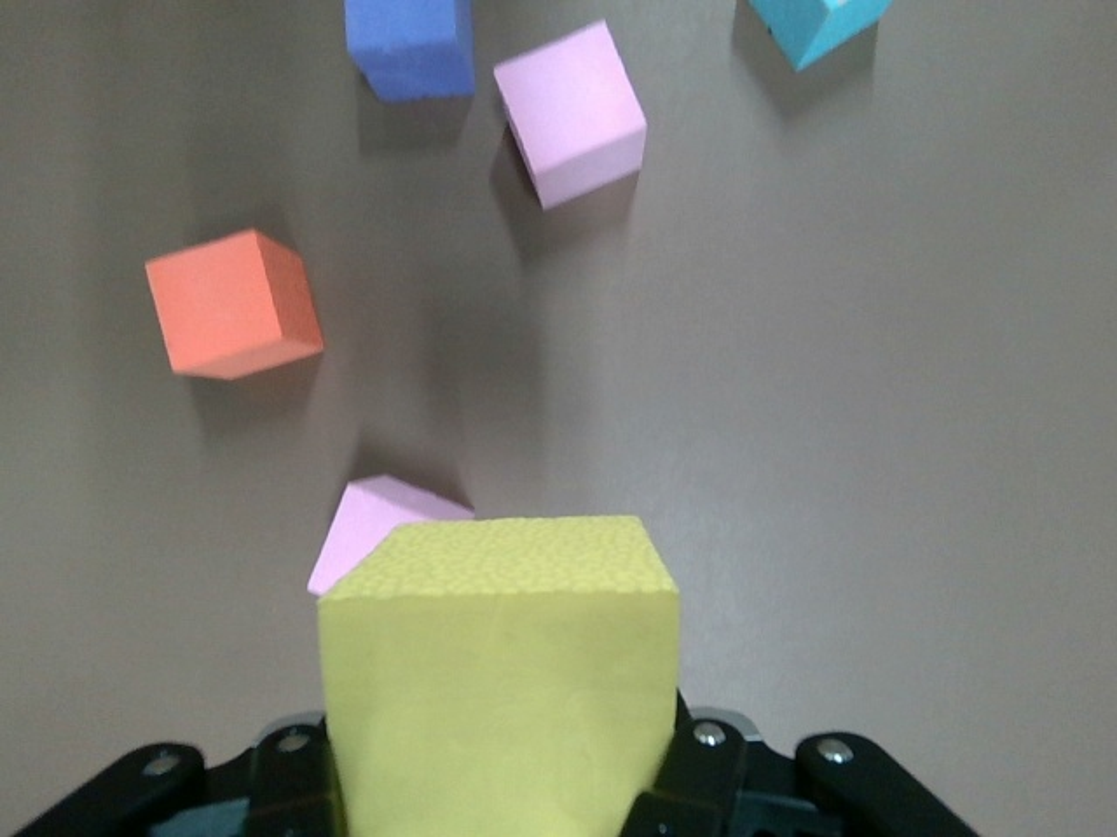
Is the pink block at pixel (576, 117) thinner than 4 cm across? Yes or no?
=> No
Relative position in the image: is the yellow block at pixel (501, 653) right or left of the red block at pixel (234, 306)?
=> Right
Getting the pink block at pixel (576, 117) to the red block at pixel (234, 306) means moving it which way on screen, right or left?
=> Left
